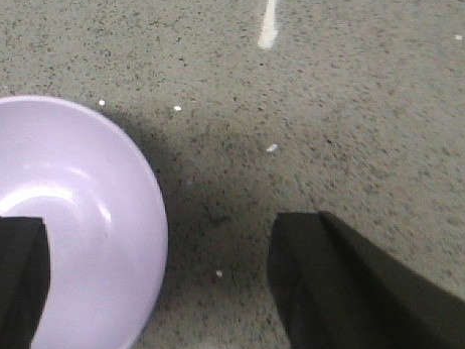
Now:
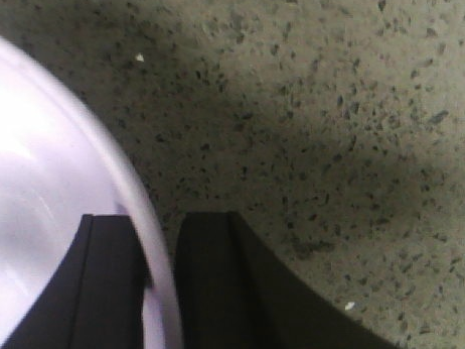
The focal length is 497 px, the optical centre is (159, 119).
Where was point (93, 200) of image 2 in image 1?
[106, 199]
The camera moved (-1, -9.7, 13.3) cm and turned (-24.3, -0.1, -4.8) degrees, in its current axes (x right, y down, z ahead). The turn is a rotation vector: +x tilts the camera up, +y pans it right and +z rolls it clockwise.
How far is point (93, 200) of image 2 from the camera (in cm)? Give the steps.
Same point in image 1: (106, 199)
Lens distortion: small
Without the rotation = (106, 199) rotated by (24.3, 0.1, 4.8) degrees = (108, -20)
Shift in y = -20 - 200 = -220 px
Pixels from centre = -20 - 119 = -139 px
Depth = (focal length * move down - pixels from centre * move ahead) / shift = (497 * (-9.7) - (-139) * 13.3) / (-220) = (-4820.9 - (-1848.7)) / (-220) = -2972.2 / (-220) = 13.5 cm
